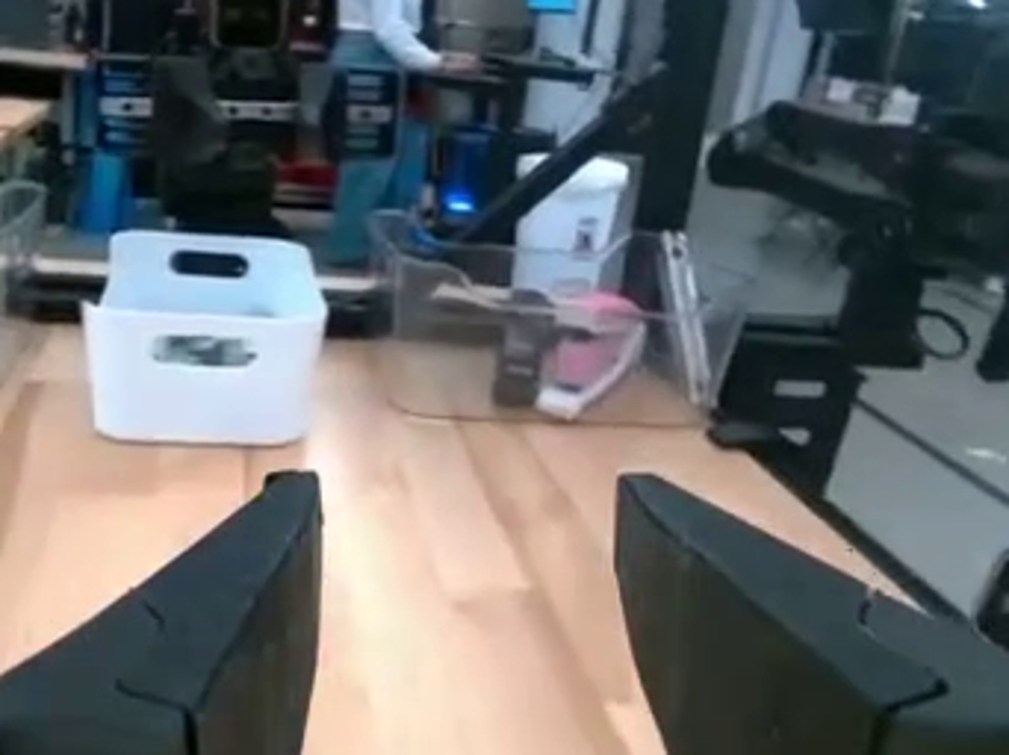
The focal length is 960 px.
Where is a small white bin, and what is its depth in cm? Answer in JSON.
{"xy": [207, 319], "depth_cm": 52.8}
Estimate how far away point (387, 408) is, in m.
0.65
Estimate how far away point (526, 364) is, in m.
0.63
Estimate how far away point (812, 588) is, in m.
0.08
